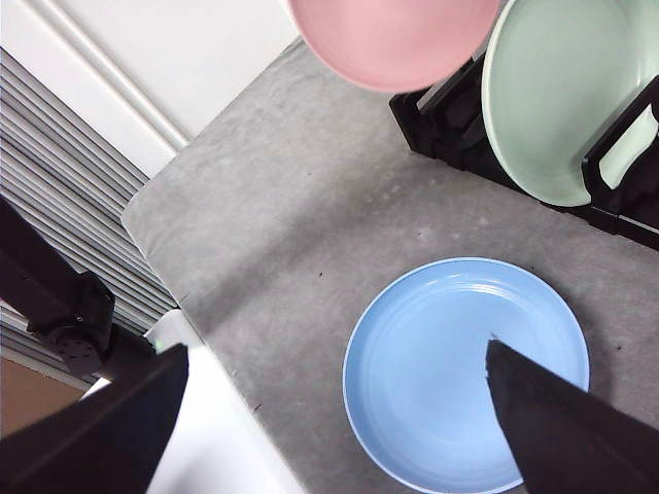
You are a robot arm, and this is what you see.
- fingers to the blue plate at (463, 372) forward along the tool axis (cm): 22
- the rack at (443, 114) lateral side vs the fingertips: right
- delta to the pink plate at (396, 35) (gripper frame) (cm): right 5, up 9, forward 32
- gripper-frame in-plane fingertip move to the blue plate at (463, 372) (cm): right 10, down 17
